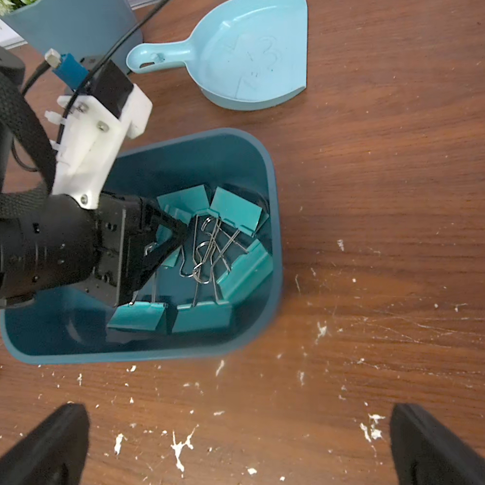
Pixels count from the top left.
If a hook dragged the tapered blue-grey pot at pixel (78, 20) horizontally until it lined up with the picture's centre, would it move right or left?
A. left
B. right
Answer: B
To set a sponge in the opposite half of the image from the part of the dark teal storage box at pixel (55, 331), should the robot put it in the left or right half?
A. left
B. right
Answer: B
